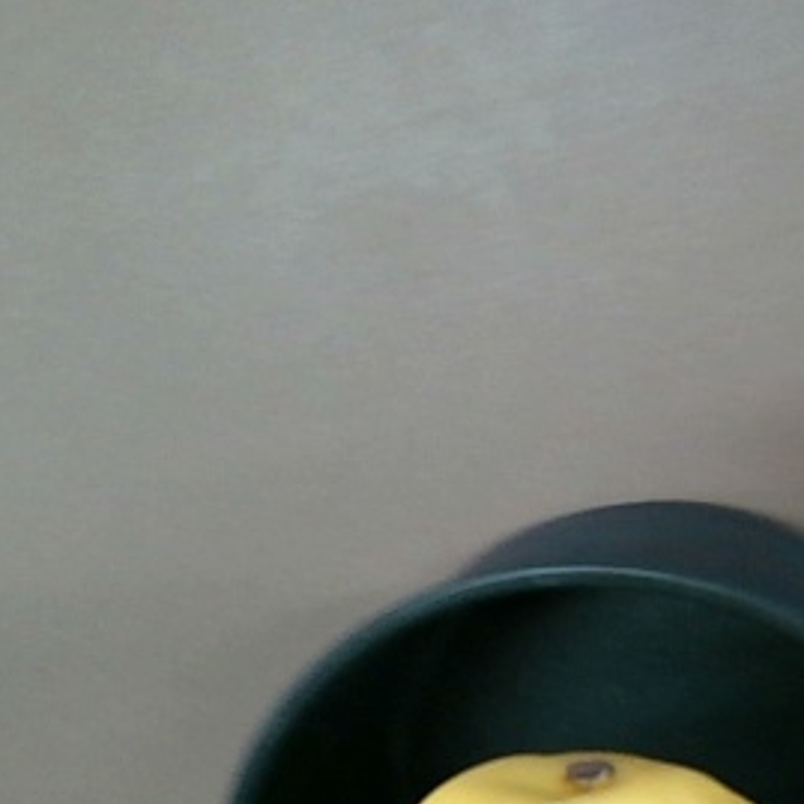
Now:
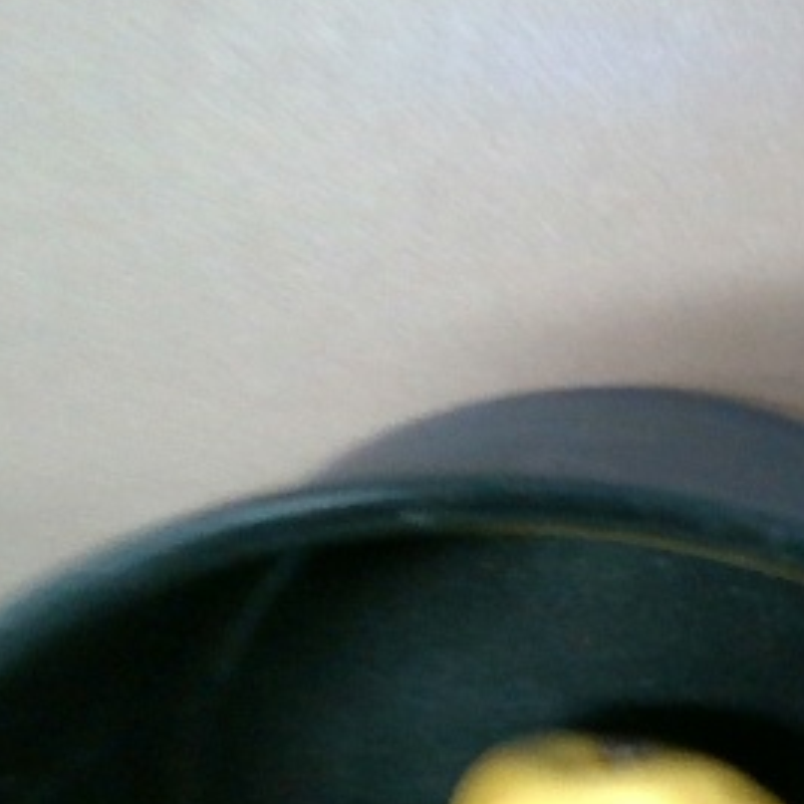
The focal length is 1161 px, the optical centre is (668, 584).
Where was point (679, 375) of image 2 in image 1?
[693, 491]
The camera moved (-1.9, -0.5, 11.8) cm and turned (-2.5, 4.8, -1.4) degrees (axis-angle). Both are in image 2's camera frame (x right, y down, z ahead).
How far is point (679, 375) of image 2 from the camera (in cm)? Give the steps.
Same point in image 1: (693, 491)
Lens distortion: small
Without the rotation = (693, 491) rotated by (2.5, -4.8, 1.4) degrees = (598, 439)
Shift in x = 598 - 679 = -81 px
Pixels from centre = 598 - 668 = -70 px
Depth = (focal length · move right - pixels from centre · move ahead) / shift = (1161 · (-1.9) - (-70) · 11.8) / (-81) = (-2205.9 - (-826)) / (-81) = -1379.9 / (-81) = 17.0 cm
